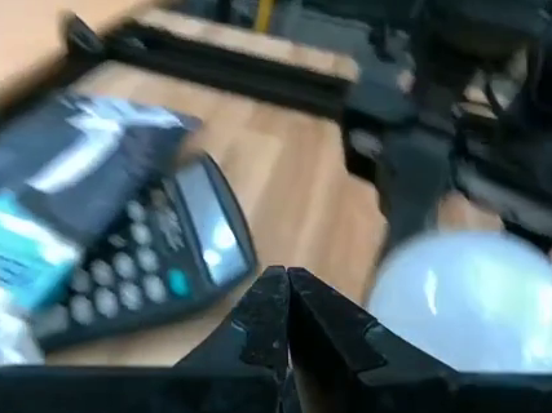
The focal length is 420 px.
Prompt: Report the depth value at the lightbulb at column 477, row 298. (Unit: inches) Number only.
Response: 4.9

Prompt: Where along the depth axis is pixel column 204, row 267, counting from the camera? (Unit: inches) Number only.
Response: 9.7

Prompt: What depth would a depth sensor at the camera report for pixel column 176, row 226? (Unit: inches) Number only.
Response: 10.5

